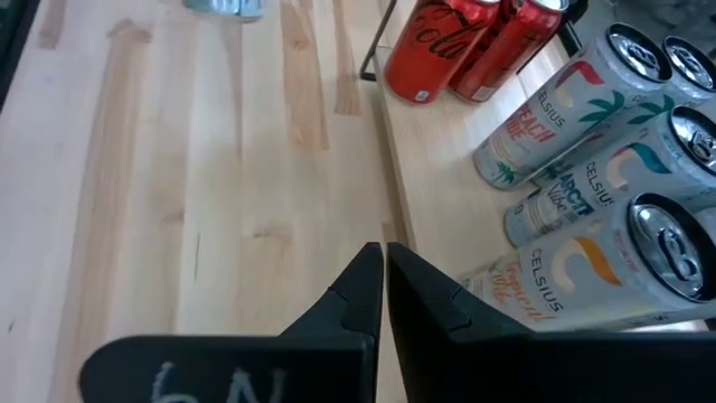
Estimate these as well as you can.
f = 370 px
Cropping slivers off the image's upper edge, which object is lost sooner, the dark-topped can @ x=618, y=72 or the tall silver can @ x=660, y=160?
the dark-topped can
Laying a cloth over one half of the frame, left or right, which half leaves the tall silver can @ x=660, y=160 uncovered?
left
